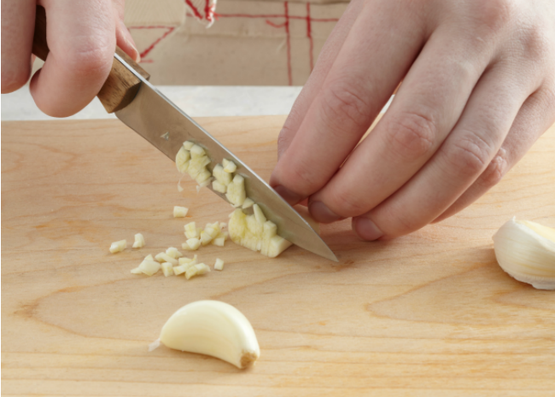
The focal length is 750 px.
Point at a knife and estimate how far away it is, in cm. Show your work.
Pixel: (184, 129)
Edge pixels: (37, 21), (335, 257)
Size in the image = √((335 − 37)² + (257 − 21)²) = 380 px
True size ≈ 13.3 cm
Distance = focal length × true size ÷ size in the image = 750 × 13.3 ÷ 380 = 26.2 cm
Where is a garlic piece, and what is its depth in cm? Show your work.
Pixel: (213, 333)
Edge pixels: (166, 322), (258, 345)
Size in the image = √((258 − 166)² + (345 − 322)²) = 95 px
True size ≈ 2.9 cm
Distance = focal length × true size ÷ size in the image = 750 × 2.9 ÷ 95 = 22.9 cm
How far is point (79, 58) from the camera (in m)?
0.23
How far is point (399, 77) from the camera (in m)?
0.24
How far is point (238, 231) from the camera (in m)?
0.27
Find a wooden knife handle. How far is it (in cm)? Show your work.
Pixel: (116, 78)
Edge pixels: (35, 29), (136, 94)
Size in the image = √((136 − 35)² + (94 − 29)²) = 120 px
True size ≈ 4.1 cm
Distance = focal length × true size ÷ size in the image = 750 × 4.1 ÷ 120 = 25.6 cm
